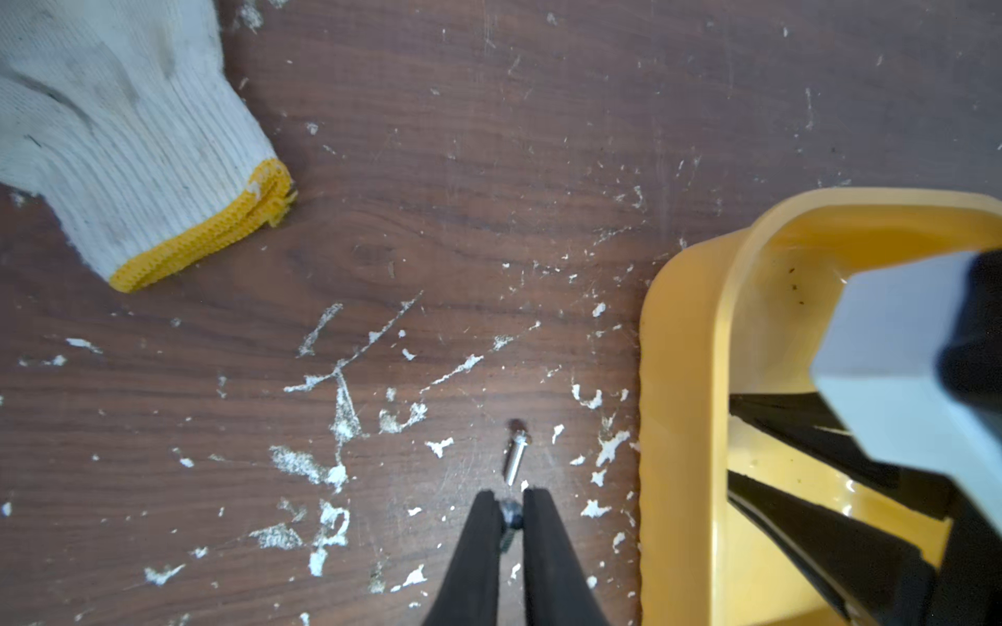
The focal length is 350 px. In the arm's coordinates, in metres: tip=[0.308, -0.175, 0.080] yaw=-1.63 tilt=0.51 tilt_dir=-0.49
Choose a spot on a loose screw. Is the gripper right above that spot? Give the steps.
Loose screw: pixel (514, 455)
Spot straight below the gripper: (471, 423)
Gap right in the picture ~ 0.020 m
Gap up in the picture ~ -0.015 m
Picture right, in the arm's axes = (cos(yaw), sin(yaw)) = (cos(-1.63), sin(-1.63)) = (-0.059, -0.998)
Picture up, in the arm's axes = (-sin(yaw), cos(yaw)) = (0.998, -0.059)
Move = gap right * picture right + gap up * picture up = 0.020 * (-0.059, -0.998) + (-0.015) * (0.998, -0.059) = (-0.016, -0.019) m
Target = tip + move = (0.308, -0.175) + (-0.016, -0.019) = (0.292, -0.194) m
Length of the move = sqrt((-0.016)**2 + (-0.019)**2) = 0.025 m
Lined up (within 0.02 m)? 0.025 >= 0.02, so no
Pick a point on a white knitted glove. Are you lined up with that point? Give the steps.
White knitted glove: pixel (124, 135)
Spot straight below the gripper: (471, 423)
Gap right in the picture ~ -0.125 m
Gap up in the picture ~ 0.109 m
Picture right, in the arm's axes = (cos(yaw), sin(yaw)) = (cos(-1.63), sin(-1.63)) = (-0.059, -0.998)
Picture up, in the arm's axes = (-sin(yaw), cos(yaw)) = (0.998, -0.059)
Move = gap right * picture right + gap up * picture up = -0.125 * (-0.059, -0.998) + 0.109 * (0.998, -0.059) = (0.116, 0.118) m
Target = tip + move = (0.308, -0.175) + (0.116, 0.118) = (0.424, -0.057) m
Length of the move = sqrt(0.116**2 + 0.118**2) = 0.165 m
Lined up (within 0.02 m)? 0.165 >= 0.02, so no
